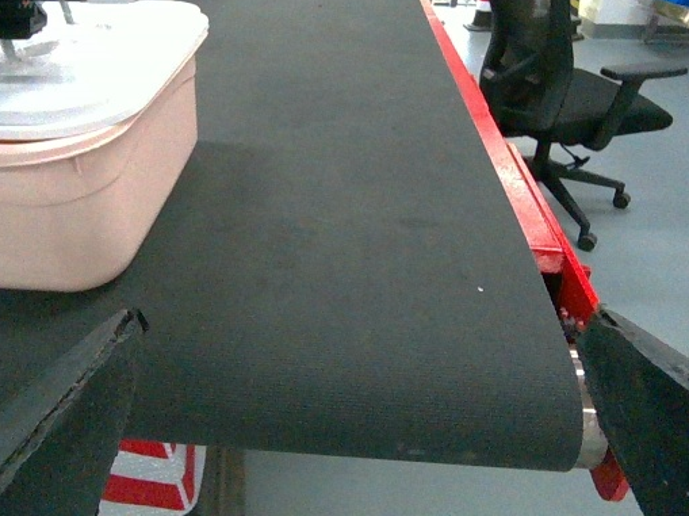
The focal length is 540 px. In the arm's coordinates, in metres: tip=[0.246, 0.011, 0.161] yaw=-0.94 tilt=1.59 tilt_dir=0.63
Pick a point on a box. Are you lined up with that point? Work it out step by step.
Box: pixel (31, 206)
Where the gripper would land if lowered straight down: below the picture
Error right in the picture ≈ -0.199 m
Error up in the picture ≈ 0.236 m
Picture right, in the arm's axes = (cos(yaw), sin(yaw)) = (cos(-0.94), sin(-0.94)) = (0.590, -0.808)
Picture up, in the arm's axes = (-sin(yaw), cos(yaw)) = (0.808, 0.590)
Move = error right × picture right + error up × picture up = -0.199 × (0.590, -0.808) + 0.236 × (0.808, 0.590) = (0.073, 0.300) m
Goal = tip + move = (0.246, 0.011) + (0.073, 0.300) = (0.319, 0.311) m
Length of the move = √(0.073² + 0.300²) = 0.309 m
Lined up (within 0.02 m)? 0.309 ≥ 0.02, so no
